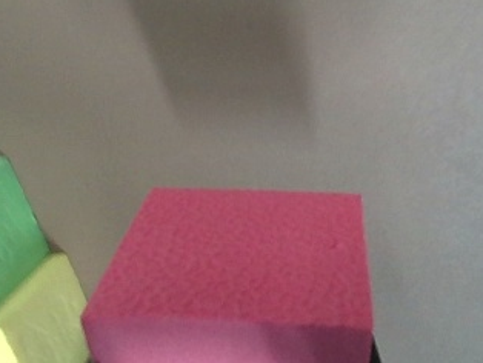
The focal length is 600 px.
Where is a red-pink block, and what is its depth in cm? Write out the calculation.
Location: (226, 320)
Opposite edges: (91, 351), (369, 351)
Size in pixels = 369 - 91 = 278 px
Real size ~ 5.6 cm
Depth = focal length * real size / size in pixels = 600 * 5.6 / 278 = 12.1 cm
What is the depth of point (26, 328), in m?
0.295
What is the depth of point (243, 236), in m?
0.144
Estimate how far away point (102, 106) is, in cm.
29.0
